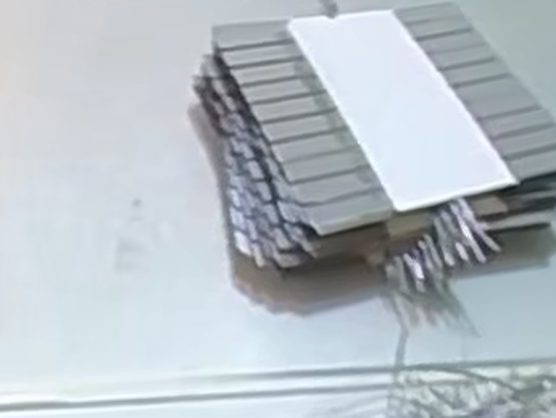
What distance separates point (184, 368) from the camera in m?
0.28

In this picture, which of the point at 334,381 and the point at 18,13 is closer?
the point at 334,381

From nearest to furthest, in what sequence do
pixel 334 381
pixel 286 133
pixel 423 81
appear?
pixel 334 381
pixel 286 133
pixel 423 81

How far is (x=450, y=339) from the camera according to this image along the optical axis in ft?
0.94

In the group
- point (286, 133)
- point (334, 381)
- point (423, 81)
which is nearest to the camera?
point (334, 381)

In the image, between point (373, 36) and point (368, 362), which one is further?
point (373, 36)

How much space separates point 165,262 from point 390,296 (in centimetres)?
6.0

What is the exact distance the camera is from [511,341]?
11.37 inches

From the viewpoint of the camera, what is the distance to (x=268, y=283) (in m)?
0.29

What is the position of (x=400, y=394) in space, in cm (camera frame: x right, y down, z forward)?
(3.0, 4.6, 27.7)

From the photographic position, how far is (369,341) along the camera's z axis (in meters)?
0.29

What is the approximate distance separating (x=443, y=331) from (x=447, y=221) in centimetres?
2.9

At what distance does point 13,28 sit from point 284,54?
0.10m

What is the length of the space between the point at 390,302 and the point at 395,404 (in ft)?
0.10

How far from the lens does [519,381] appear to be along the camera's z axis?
0.28m

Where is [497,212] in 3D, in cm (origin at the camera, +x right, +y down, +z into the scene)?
(5.8, 0.1, 30.0)

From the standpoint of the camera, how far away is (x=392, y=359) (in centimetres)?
28.2

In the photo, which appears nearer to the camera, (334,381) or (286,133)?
(334,381)

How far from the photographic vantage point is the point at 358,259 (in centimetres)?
29.7

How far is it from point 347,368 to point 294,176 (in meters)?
0.05

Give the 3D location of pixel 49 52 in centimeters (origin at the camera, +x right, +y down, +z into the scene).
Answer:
(-7.2, -4.9, 36.0)

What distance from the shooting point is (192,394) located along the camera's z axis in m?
0.28
